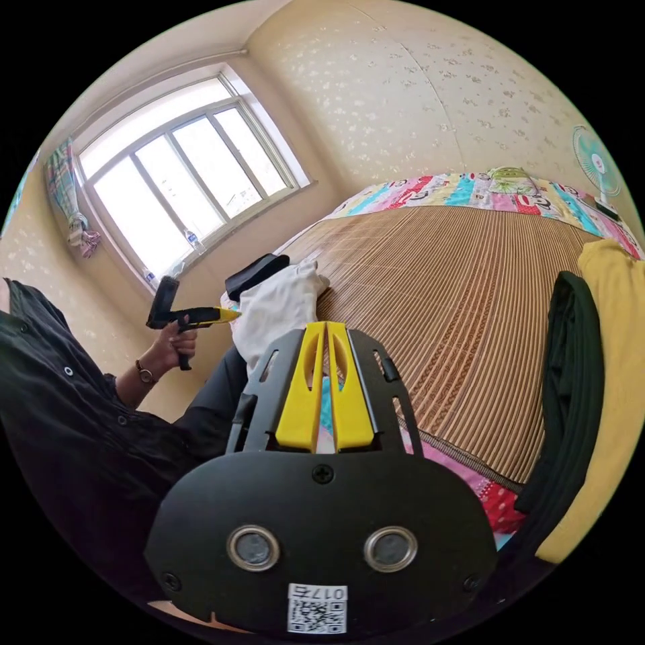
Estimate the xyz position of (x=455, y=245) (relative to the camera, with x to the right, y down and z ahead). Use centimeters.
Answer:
(44.9, -28.0, 50.3)

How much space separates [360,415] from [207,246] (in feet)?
6.81

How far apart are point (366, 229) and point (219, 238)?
150.1cm

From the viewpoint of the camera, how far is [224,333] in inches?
73.95

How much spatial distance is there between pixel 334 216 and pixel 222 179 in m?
1.44

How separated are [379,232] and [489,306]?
2.097 feet

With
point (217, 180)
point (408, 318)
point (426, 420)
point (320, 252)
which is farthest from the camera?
point (217, 180)

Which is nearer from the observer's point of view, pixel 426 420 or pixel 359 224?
pixel 426 420

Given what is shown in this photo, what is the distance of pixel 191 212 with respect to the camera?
149.0 cm

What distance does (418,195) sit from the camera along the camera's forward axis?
0.98m

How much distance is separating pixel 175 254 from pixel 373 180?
7.592ft

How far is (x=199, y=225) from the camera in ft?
5.19

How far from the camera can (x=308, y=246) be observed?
111.9 cm

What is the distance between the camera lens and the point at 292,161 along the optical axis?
1766 millimetres

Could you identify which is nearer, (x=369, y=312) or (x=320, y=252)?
(x=369, y=312)

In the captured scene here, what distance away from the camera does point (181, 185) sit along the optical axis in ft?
4.27

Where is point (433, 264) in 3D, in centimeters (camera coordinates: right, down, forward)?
(33.7, -19.4, 48.9)

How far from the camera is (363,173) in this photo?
170.8cm

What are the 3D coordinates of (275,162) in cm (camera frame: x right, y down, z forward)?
(-59.9, -212.5, 180.9)

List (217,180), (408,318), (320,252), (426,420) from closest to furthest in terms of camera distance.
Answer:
(426,420) < (408,318) < (320,252) < (217,180)

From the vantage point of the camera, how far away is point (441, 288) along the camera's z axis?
0.42 m

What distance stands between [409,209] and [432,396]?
1.02m

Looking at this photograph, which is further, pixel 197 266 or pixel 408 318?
pixel 197 266
